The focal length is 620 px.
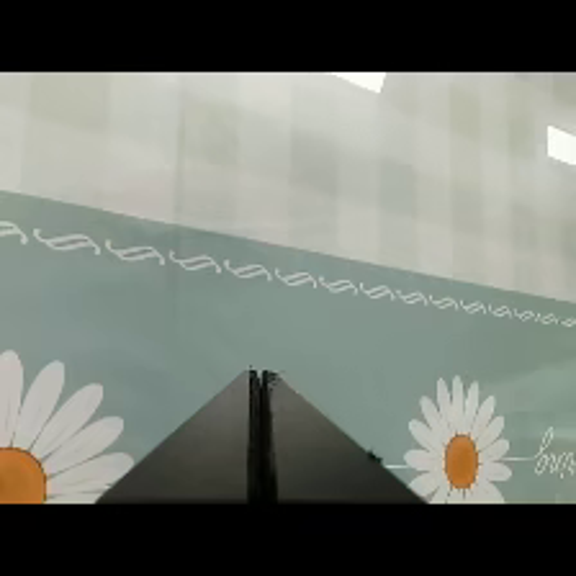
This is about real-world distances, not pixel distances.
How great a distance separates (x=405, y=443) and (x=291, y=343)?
0.377ft

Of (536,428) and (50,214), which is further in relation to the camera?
(536,428)

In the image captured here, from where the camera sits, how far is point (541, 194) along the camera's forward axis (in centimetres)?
55.8

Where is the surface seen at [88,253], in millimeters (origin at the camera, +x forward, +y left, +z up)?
(303, 88, 22)

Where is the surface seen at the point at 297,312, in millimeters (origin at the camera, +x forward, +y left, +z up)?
(376, -17, -9)

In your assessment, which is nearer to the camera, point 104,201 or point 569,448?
point 104,201

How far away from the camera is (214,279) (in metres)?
0.344

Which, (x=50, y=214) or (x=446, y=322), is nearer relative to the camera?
(x=50, y=214)

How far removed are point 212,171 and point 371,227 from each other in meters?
0.128

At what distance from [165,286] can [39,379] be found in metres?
0.080

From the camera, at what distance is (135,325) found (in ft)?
1.026

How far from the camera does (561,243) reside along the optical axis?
56.9 cm

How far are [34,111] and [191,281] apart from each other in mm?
114

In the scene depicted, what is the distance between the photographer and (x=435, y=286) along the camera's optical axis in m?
0.456

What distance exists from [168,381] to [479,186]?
12.53 inches

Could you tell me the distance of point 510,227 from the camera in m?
0.523

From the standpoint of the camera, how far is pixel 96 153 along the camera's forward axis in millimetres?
311

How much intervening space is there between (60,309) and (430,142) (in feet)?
1.023

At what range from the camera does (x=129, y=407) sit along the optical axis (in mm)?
305

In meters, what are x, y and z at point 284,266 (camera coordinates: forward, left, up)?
(0.375, -0.009, 0.019)

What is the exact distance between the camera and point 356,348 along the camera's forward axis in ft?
1.317
